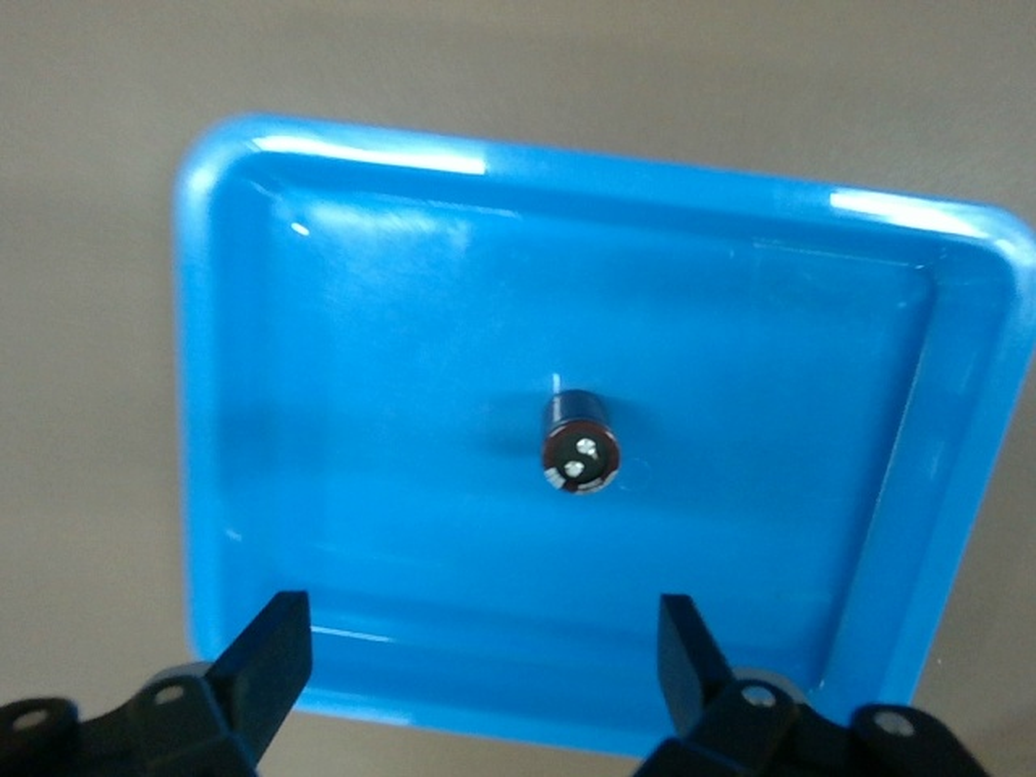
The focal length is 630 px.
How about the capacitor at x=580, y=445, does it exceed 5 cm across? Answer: no
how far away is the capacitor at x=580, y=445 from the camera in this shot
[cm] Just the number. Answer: 23.6
